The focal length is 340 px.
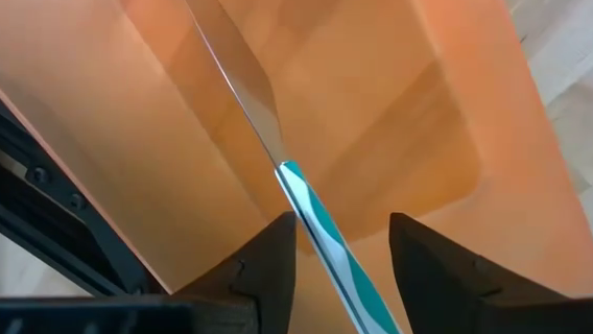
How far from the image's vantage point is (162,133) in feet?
0.541

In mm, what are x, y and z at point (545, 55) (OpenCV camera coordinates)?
(99, -44, 129)

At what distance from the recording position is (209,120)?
0.168 metres

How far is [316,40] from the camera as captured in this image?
0.143 meters

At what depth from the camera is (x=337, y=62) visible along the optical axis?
0.145m

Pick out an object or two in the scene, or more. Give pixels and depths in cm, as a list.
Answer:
- blue-handled knife [326,238]: 10.6 cm
- orange bin [394,101]: 14.7 cm

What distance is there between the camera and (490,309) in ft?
0.175

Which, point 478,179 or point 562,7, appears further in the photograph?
point 478,179

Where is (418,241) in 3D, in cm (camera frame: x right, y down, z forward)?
(2.9, 1.8, 8.0)

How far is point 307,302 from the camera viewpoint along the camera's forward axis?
0.204 m

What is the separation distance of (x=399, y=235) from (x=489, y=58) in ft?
0.298

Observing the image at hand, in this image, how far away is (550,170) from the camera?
0.481ft

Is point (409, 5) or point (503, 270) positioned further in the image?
point (409, 5)

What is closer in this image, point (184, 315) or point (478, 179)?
point (184, 315)

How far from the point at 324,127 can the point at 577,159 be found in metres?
0.114

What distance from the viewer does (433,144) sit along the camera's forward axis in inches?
5.98

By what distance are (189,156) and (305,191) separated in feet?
0.276
